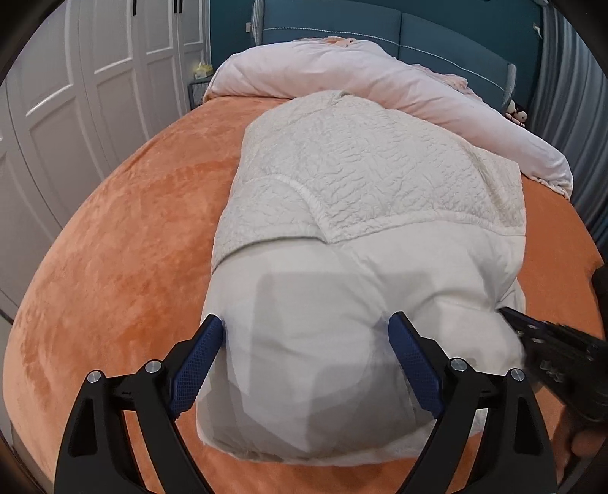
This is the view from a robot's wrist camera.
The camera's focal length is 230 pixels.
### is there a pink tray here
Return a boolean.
False

### What is the depth value of the rolled duvet located at (x=380, y=79)?
55.7 cm

### Find the white garment. Give the pixel, then the depth in centimeters.
(x=361, y=212), 13.4 cm

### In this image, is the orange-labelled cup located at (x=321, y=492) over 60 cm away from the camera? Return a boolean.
This photo doesn't show any orange-labelled cup.

### what depth is the bed located at (x=113, y=236) at
25.2 cm

